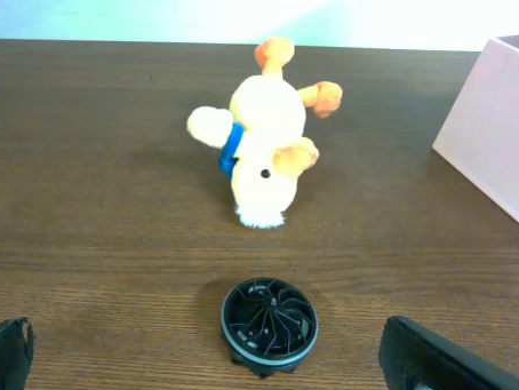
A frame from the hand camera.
Sighting down the gripper, is the small black round toy at (269, 315) within 4cm of that line? Yes or no?
Answer:
No.
Sighting down the gripper, is the yellow plush toy at (256, 130) within 2cm of that line? Yes or no?
Answer:
No.
How far is it, along the gripper's heading, from the fingertips to the yellow plush toy at (256, 130) (cm)?
Answer:
About 20.1cm, forward only.
What's the approach distance from the fingertips to the small black round toy at (269, 315) (cm)?
Answer:
Roughly 8.1cm ahead of the tips.
